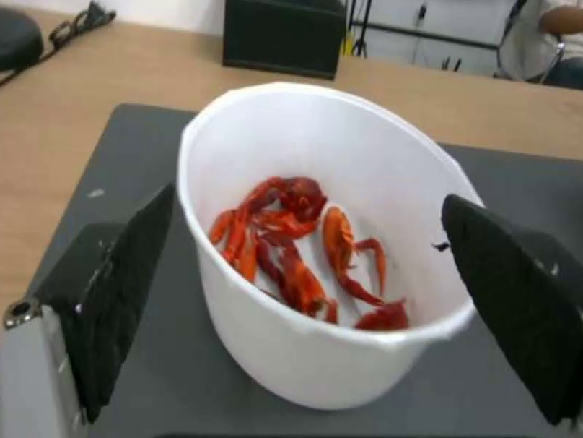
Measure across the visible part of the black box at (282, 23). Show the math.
True size ≈ 19.6 cm
Opposite edges: (224, 16), (343, 31)
Size in pixels = √((343 − 224)² + (31 − 16)²) = 120 px
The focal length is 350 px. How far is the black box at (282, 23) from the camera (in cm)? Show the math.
Depth = focal length × true size ÷ size in pixels = 350 × 19.6 ÷ 120 = 57.2 cm
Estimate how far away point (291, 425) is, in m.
0.245
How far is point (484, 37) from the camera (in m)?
3.131
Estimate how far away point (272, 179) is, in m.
0.354
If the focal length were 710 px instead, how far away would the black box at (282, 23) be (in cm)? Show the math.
Depth = focal length × true size ÷ size in pixels = 710 × 19.6 ÷ 120 = 116.0 cm
